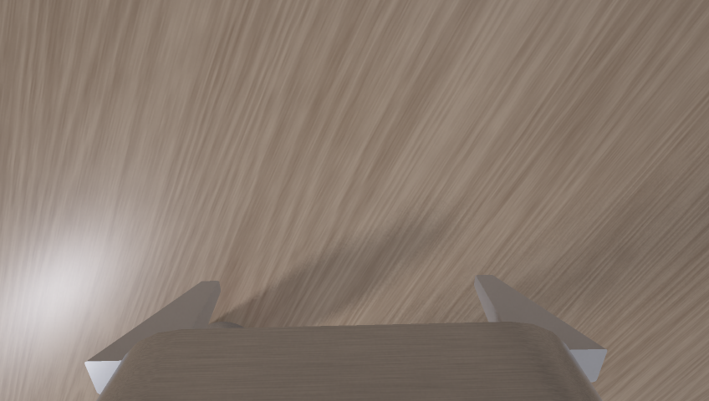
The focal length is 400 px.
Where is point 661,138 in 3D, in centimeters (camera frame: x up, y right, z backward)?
(4.0, 19.5, -25.3)

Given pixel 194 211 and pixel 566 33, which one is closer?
pixel 566 33

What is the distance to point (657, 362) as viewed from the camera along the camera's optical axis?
34.0cm

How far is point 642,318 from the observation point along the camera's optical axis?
1.044 ft

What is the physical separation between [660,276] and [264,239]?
296mm

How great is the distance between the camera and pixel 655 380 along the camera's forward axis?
349 millimetres

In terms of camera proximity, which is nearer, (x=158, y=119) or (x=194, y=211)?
(x=158, y=119)

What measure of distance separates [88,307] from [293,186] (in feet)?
0.64

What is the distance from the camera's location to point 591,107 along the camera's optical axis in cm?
24.4

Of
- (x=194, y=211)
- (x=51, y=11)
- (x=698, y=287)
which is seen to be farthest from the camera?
(x=698, y=287)

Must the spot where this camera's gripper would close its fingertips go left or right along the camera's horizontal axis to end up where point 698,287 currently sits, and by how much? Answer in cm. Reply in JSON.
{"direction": "right", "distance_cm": 26.6}

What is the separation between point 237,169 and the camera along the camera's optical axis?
26.0cm

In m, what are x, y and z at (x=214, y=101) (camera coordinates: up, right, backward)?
(0.060, -0.085, -0.241)

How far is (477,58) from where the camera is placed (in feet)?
0.76

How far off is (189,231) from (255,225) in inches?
1.86

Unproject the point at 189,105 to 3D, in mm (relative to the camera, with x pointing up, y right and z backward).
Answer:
(58, -100, -242)

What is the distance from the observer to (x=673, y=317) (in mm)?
318

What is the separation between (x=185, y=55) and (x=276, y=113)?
60 mm

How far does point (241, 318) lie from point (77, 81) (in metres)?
0.20

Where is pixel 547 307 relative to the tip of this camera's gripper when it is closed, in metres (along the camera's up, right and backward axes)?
(-0.052, 0.154, -0.156)

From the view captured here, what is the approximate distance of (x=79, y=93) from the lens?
0.783ft

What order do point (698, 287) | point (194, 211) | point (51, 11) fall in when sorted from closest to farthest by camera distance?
point (51, 11) < point (194, 211) < point (698, 287)

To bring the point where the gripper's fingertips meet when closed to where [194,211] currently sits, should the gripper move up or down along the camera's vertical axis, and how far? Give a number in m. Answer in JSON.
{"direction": "up", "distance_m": 0.025}

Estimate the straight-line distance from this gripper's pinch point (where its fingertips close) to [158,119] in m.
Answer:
0.17

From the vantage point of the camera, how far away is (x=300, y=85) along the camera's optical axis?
23.7 cm

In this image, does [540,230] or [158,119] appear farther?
[540,230]

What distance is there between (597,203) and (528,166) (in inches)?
2.31
